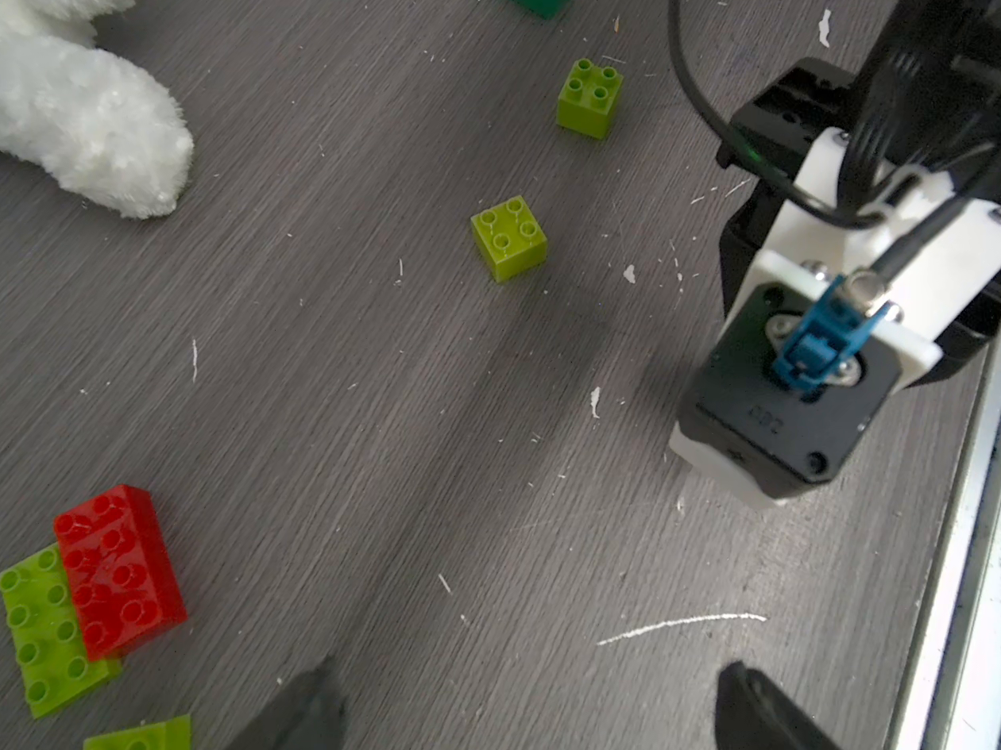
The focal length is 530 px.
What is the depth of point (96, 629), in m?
0.22
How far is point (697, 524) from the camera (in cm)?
25.9
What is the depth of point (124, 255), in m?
0.30
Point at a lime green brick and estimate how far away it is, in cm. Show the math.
Pixel: (62, 675)
Edges: (10, 566), (79, 696)
Apparent size = sqrt((79 - 10)^2 + (696 - 566)^2) = 147 px
Physical size ≈ 6.4 cm
Distance = focal length * physical size / apparent size = 530 * 6.4 / 147 = 23.1 cm
